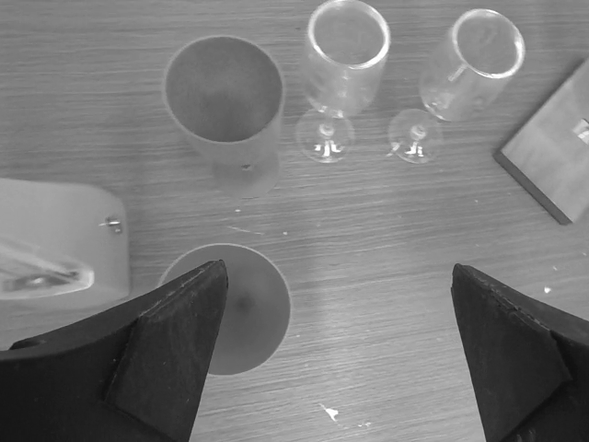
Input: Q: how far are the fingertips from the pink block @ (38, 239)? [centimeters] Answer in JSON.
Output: {"value_cm": 24.3}
